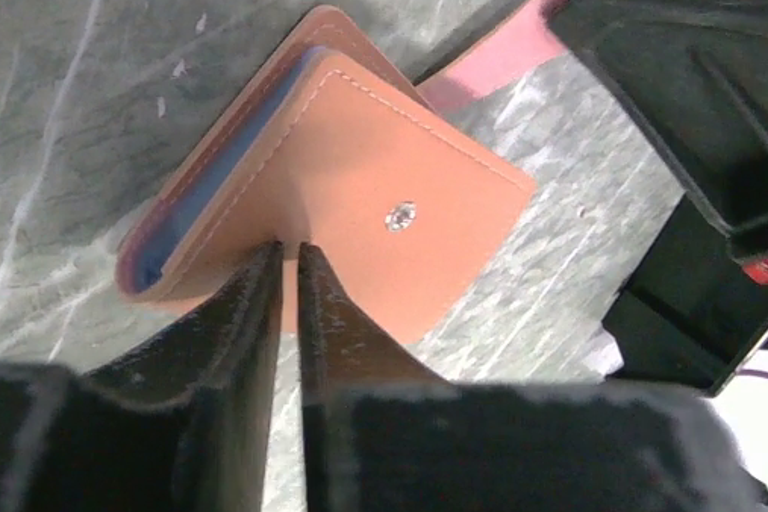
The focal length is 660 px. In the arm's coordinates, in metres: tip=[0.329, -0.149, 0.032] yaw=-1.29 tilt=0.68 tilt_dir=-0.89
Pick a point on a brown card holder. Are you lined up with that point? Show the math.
Brown card holder: pixel (329, 165)
Spot straight below the gripper: (231, 200)
Offset right in the picture ≈ 0.010 m
Offset up in the picture ≈ 0.022 m
Picture right, in the arm's axes = (cos(yaw), sin(yaw)) = (cos(-1.29), sin(-1.29)) = (0.277, -0.961)
Picture up, in the arm's axes = (-sin(yaw), cos(yaw)) = (0.961, 0.277)
Move = offset right × picture right + offset up × picture up = 0.010 × (0.277, -0.961) + 0.022 × (0.961, 0.277) = (0.024, -0.004) m
Goal = tip + move = (0.329, -0.149) + (0.024, -0.004) = (0.353, -0.153) m
Distance to move = √(0.024² + (-0.004)²) = 0.024 m
Lined up (within 0.02 m)? 0.024 ≥ 0.02, so no
